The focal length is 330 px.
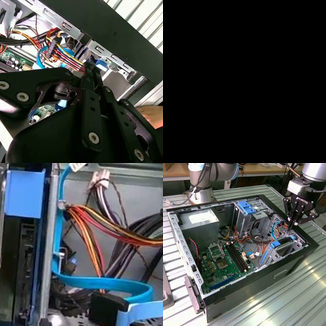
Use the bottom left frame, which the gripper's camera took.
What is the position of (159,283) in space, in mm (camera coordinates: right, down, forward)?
(78, 40, 361)

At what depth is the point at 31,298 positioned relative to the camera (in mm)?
200

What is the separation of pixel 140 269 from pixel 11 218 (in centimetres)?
19.6

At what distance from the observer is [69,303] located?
0.294 m

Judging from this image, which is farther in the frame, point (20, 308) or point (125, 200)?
point (125, 200)

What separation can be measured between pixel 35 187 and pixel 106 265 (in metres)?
0.182

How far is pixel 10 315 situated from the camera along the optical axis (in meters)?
0.197

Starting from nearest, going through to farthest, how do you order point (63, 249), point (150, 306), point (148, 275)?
point (150, 306), point (63, 249), point (148, 275)

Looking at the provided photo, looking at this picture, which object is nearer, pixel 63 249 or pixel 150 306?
pixel 150 306

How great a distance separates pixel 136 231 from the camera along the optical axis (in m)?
0.293

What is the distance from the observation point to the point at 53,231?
0.202 meters

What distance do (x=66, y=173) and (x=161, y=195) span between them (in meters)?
0.117

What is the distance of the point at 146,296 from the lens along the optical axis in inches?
6.90

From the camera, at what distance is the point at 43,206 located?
19.9 cm

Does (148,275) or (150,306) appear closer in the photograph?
(150,306)

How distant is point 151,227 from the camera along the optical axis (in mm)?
299

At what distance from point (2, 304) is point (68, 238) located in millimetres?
163

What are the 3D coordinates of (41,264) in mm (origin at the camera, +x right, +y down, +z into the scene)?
(-25, 12, 201)

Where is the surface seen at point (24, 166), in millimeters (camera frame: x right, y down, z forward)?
(-33, -45, 189)

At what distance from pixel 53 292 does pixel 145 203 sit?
13.2 centimetres

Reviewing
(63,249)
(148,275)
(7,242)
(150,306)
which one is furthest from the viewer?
(148,275)

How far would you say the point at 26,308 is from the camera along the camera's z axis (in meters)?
0.200
